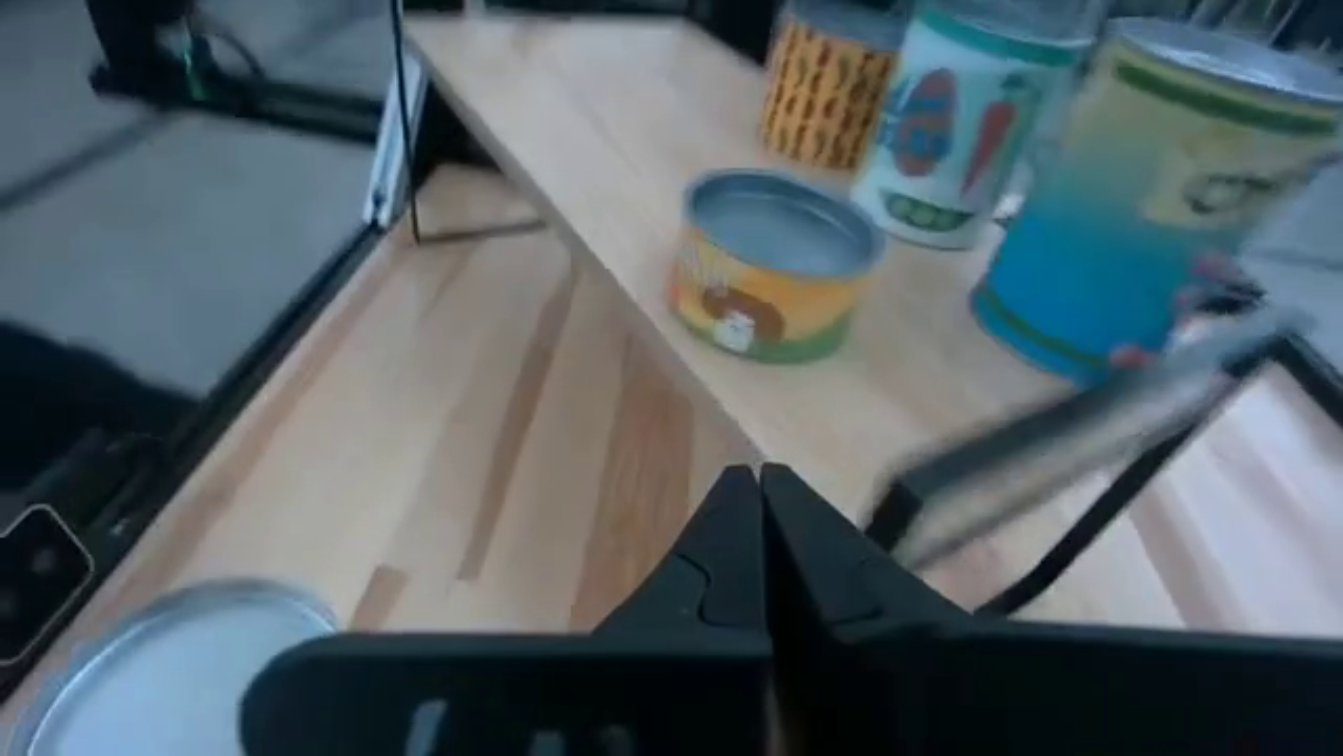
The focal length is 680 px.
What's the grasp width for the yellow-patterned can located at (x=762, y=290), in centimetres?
about 5.4 centimetres
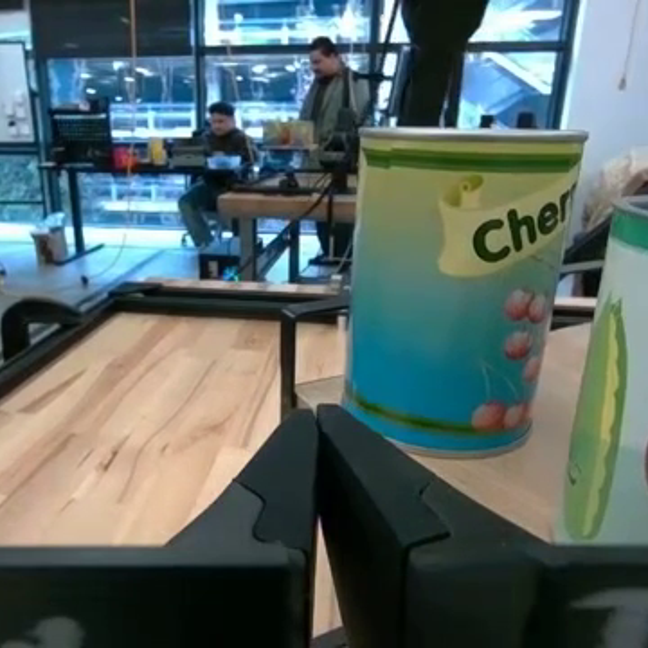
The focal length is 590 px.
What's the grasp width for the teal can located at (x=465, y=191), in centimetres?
about 6.0 centimetres
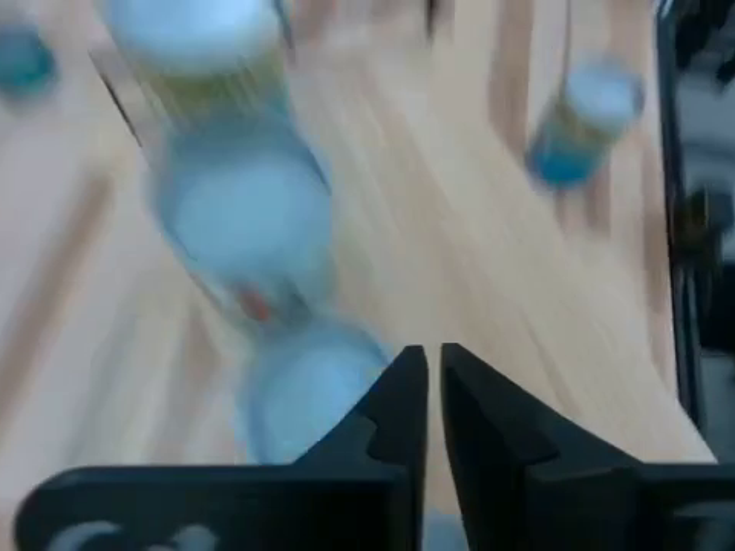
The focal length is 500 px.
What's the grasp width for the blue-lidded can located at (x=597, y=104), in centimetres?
about 6.0 centimetres
